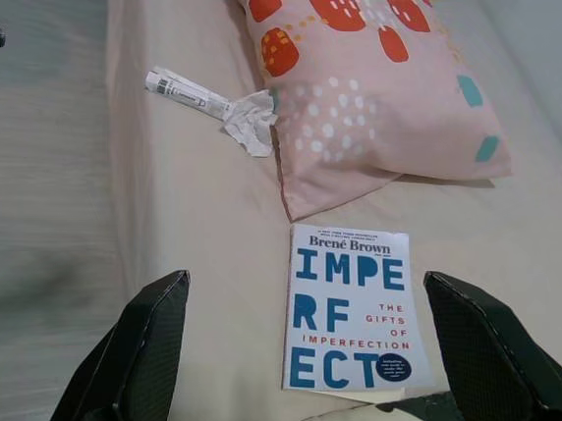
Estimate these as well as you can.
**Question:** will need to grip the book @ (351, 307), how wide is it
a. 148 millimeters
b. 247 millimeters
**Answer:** a

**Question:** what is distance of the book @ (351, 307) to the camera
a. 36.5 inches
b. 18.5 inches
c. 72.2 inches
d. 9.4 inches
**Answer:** b

